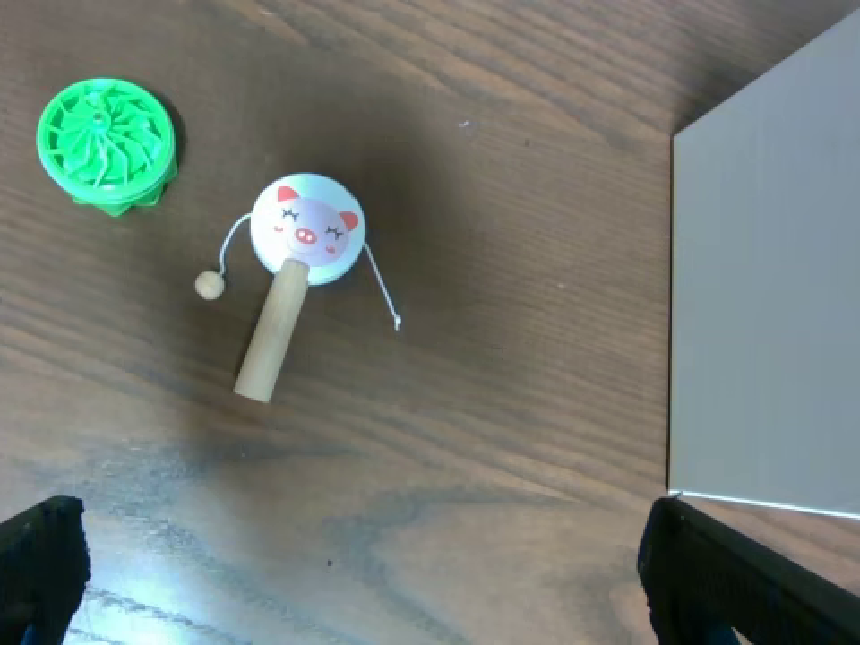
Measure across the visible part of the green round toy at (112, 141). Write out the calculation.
True size ≈ 5.1 cm
Endpoints: (64, 190), (154, 100)
Apparent size = √((154 − 64)² + (190 − 100)²) = 127 px
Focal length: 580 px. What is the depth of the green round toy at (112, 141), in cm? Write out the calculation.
Depth = focal length × true size / apparent size = 580 × 5.1 / 127 = 23.3 cm
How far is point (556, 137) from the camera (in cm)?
29.6
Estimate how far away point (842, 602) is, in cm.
6.1
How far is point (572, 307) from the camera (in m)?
0.28
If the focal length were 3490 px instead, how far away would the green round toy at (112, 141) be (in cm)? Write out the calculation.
Depth = focal length × true size / apparent size = 3490 × 5.1 / 127 = 140.1 cm
